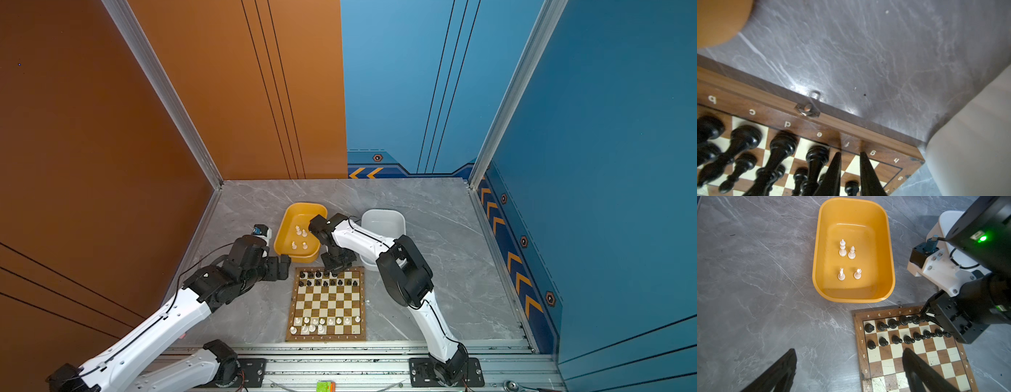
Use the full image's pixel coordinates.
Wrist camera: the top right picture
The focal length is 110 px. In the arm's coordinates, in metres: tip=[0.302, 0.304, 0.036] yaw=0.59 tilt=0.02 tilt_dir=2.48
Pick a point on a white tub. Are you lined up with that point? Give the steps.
White tub: at (977, 135)
Going straight down, the gripper lands at: (849, 151)
Gap right in the image ≈ 0.090 m
Gap up in the image ≈ 0.029 m
Image right, in the arm's axes = (cos(yaw), sin(yaw)) = (cos(0.59), sin(0.59)) = (0.831, 0.556)
Image up, in the arm's axes = (-sin(yaw), cos(yaw)) = (-0.556, 0.831)
Move = gap right × image right + gap up × image up = 0.090 × (0.831, 0.556) + 0.029 × (-0.556, 0.831) = (0.059, 0.074) m
Goal = tip + move = (0.302, 0.304) + (0.059, 0.074) = (0.361, 0.378) m
Length of the move = √(0.059² + 0.074²) = 0.095 m
Lined up (within 0.02 m)? 0.095 ≥ 0.02, so no
